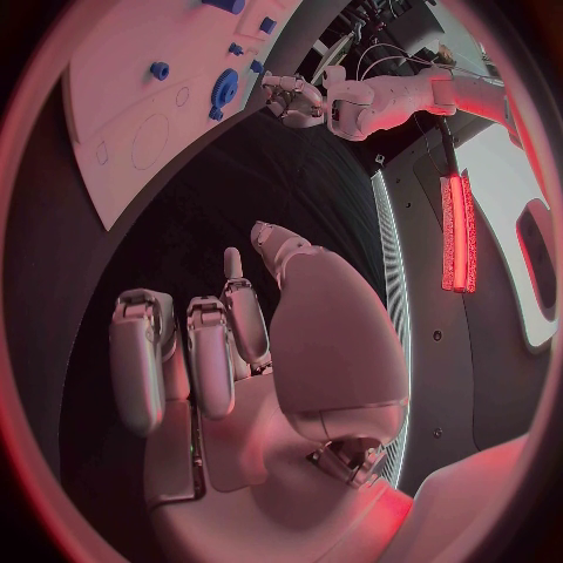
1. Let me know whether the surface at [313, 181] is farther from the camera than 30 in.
Yes.
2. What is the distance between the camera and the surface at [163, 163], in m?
About 0.185 m from the camera.
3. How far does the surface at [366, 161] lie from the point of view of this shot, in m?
I'd say 2.453 m.
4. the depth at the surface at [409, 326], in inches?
The surface at [409, 326] sits about 46.5 in away.
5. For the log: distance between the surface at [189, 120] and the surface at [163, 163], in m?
Looks like 0.068 m.
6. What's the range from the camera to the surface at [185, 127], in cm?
Roughly 18.1 cm.
